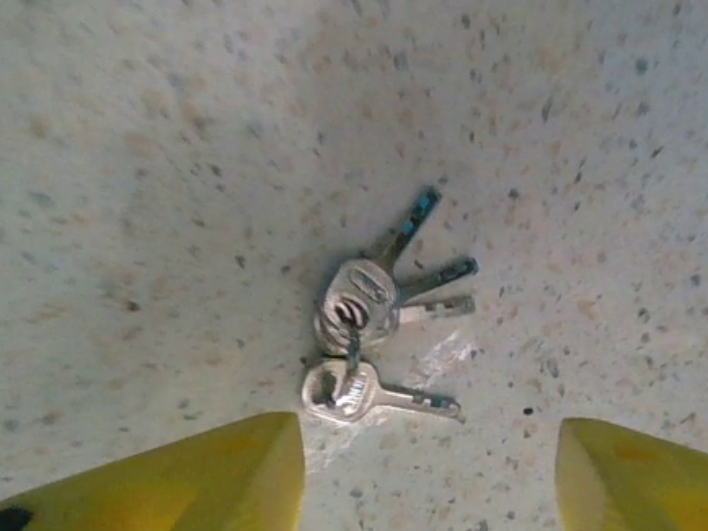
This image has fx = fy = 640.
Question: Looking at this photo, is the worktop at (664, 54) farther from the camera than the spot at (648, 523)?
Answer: Yes.

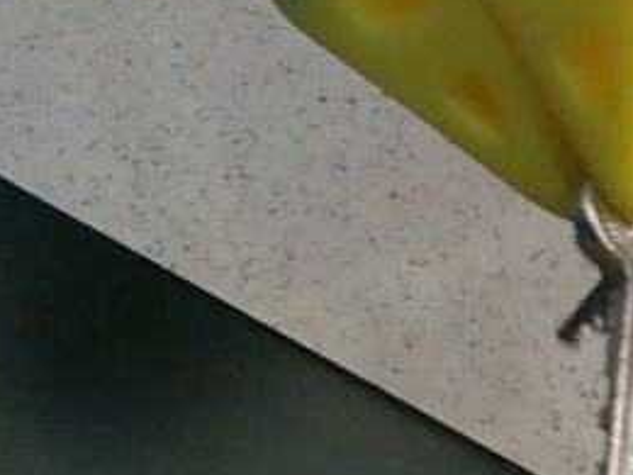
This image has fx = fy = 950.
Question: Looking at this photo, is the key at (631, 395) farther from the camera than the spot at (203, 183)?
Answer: No.

